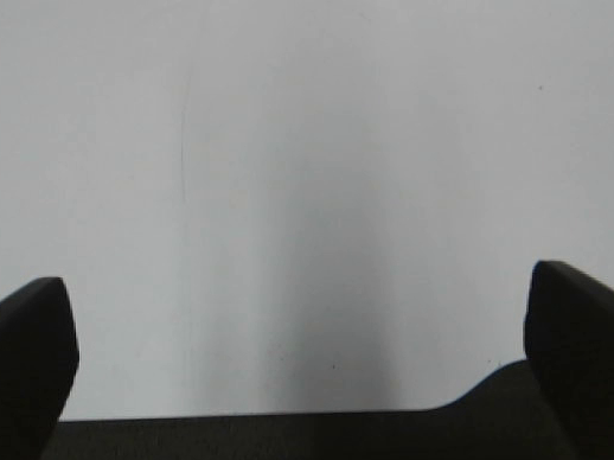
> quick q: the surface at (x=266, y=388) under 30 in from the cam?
Yes
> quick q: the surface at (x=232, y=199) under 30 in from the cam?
Yes
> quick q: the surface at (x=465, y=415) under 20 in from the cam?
Yes
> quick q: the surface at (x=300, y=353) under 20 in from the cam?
Yes
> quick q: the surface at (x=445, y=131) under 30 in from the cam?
Yes
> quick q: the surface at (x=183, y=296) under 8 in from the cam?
No
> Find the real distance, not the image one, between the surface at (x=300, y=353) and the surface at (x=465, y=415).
Around 3.6 in
